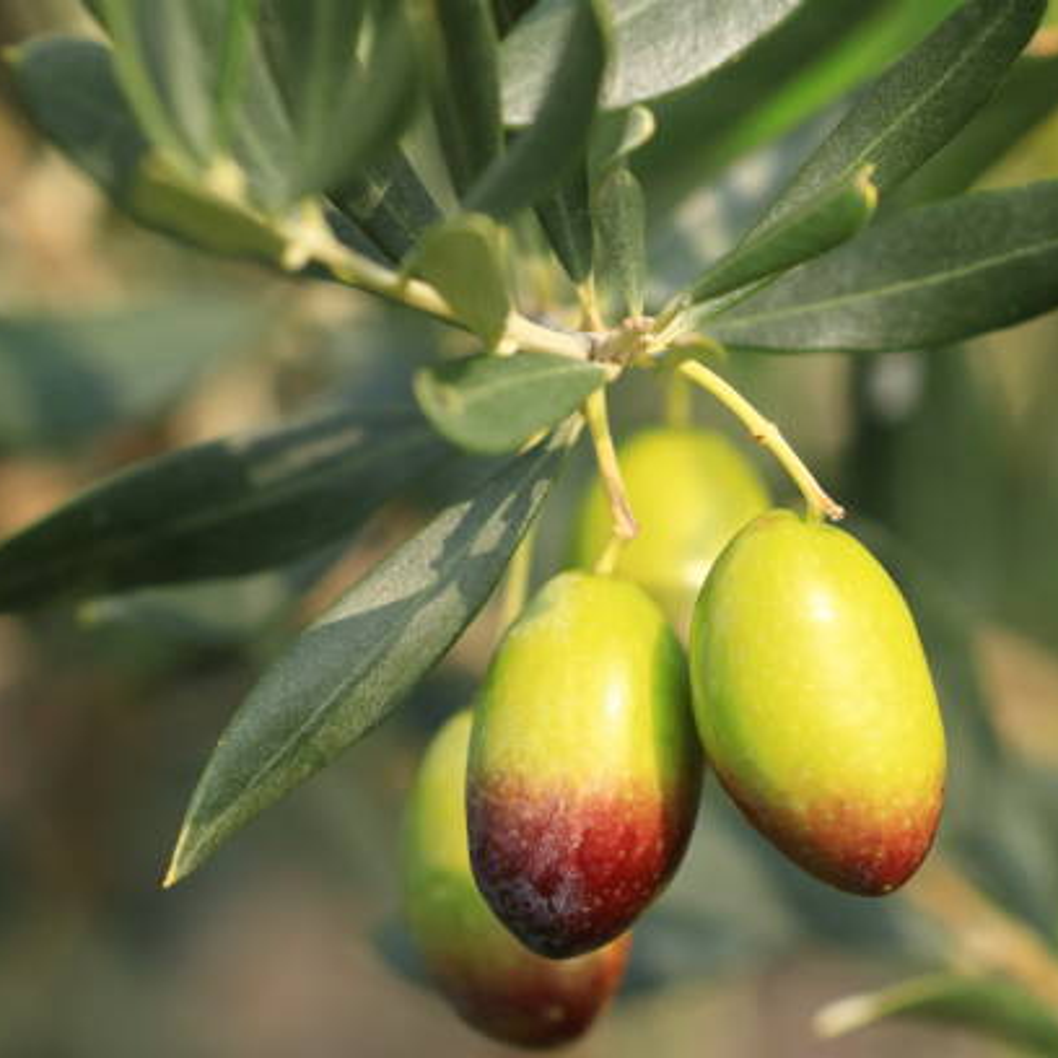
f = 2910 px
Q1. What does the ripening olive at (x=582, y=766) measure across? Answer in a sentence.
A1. My estimate is 0.5 inches.

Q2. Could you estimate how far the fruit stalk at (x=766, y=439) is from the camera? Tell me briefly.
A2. 7.1 inches.

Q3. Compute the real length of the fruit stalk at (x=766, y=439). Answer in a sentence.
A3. It's 0.5 inches long.

